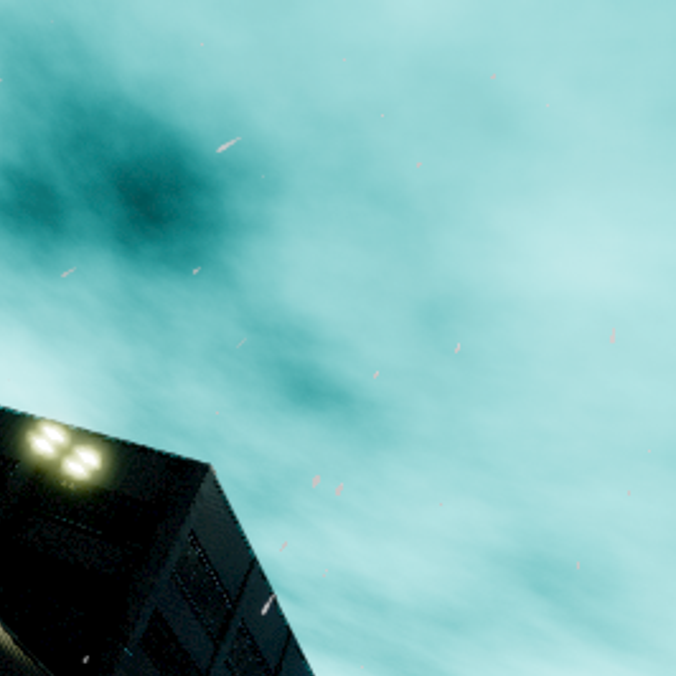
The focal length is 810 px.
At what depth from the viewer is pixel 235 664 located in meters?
41.8

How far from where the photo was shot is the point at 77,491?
36.0 meters

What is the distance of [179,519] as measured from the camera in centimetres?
3403

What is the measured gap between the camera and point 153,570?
32823 millimetres

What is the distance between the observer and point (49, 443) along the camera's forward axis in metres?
25.2

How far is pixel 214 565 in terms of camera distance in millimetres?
37823

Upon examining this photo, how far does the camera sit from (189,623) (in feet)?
119

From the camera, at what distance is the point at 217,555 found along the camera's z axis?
37.9 metres
